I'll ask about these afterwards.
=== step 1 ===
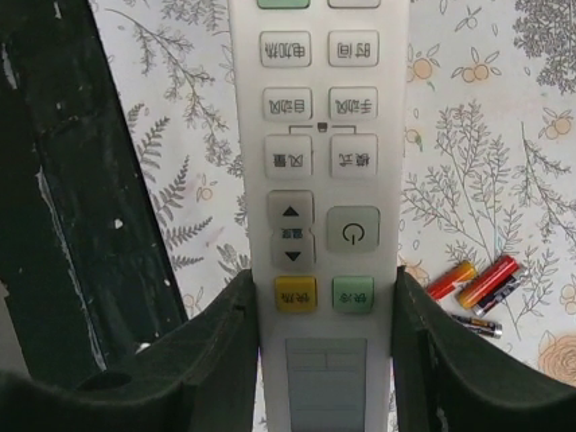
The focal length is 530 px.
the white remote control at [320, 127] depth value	4.4 inches
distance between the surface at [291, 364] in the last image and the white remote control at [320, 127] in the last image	2.6 inches
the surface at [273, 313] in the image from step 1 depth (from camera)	5.3 inches
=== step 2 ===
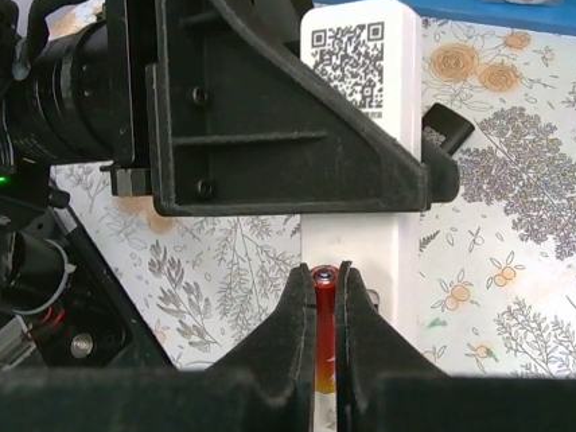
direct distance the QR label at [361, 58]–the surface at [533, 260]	10.5 inches
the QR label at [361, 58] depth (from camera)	6.1 inches
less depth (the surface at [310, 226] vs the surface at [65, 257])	the surface at [310, 226]
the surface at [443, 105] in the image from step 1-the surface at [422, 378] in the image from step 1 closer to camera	the surface at [422, 378] in the image from step 1
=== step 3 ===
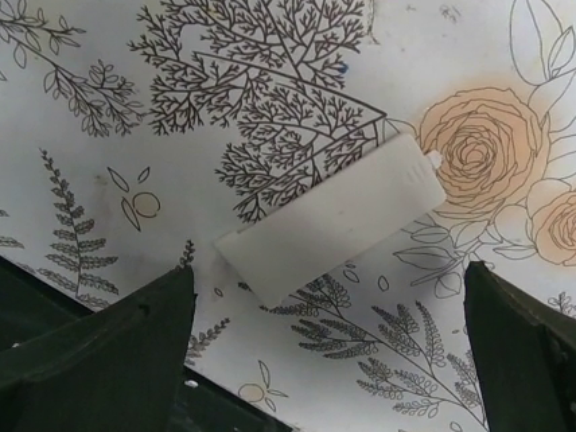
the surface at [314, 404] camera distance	7.0 inches
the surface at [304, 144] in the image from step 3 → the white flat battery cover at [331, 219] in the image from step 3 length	0.9 inches
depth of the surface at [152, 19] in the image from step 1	14.0 inches
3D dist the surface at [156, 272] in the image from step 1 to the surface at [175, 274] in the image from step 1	0.6 inches
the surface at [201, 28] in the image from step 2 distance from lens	6.7 inches
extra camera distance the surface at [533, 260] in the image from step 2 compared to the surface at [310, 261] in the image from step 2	7.4 inches
